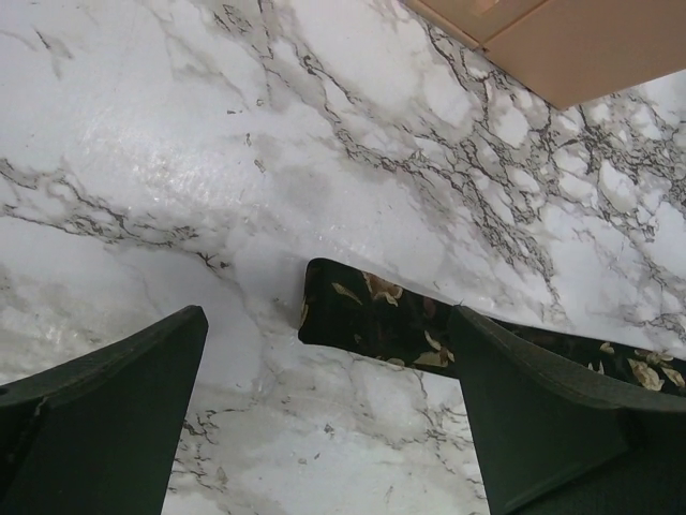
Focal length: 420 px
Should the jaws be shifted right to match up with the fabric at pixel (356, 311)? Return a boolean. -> True
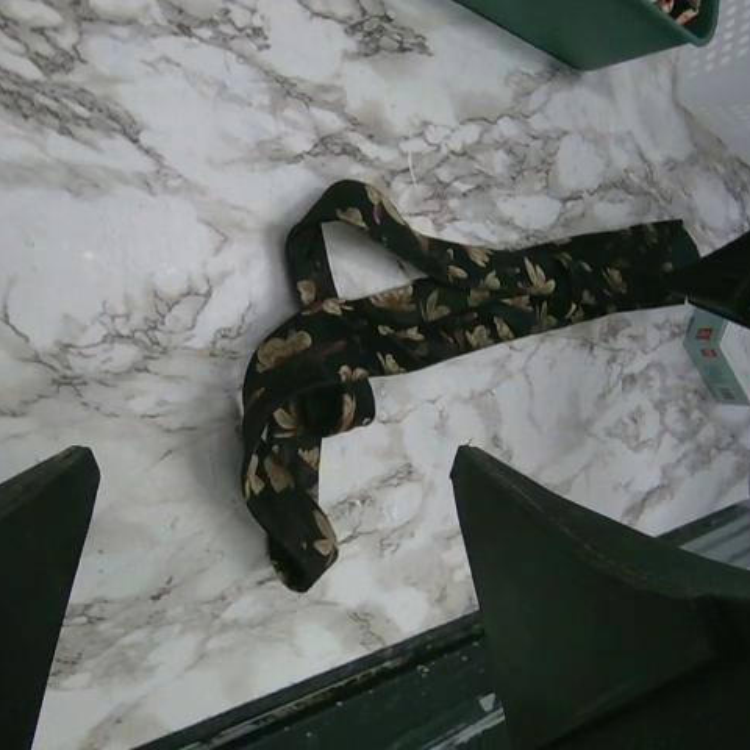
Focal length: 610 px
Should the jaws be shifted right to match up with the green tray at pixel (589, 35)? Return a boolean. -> True
